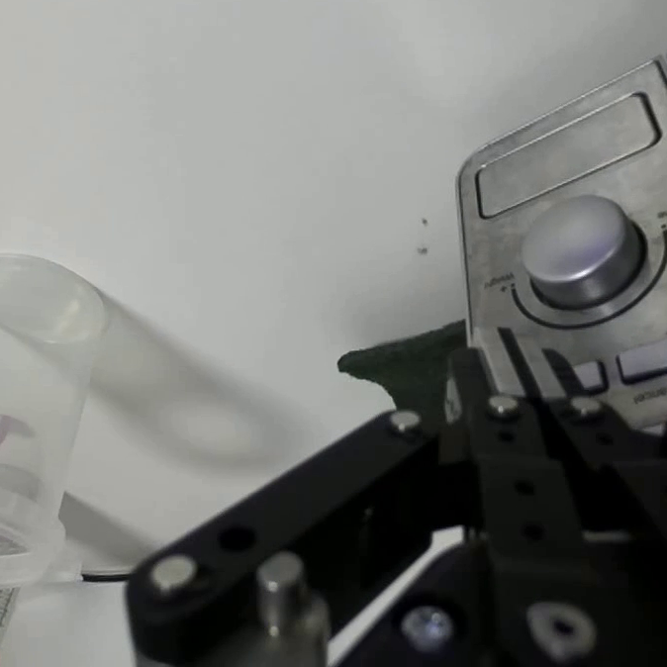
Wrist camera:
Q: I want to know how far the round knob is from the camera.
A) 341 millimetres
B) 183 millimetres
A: B) 183 millimetres
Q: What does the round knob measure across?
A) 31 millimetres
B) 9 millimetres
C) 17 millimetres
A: A) 31 millimetres
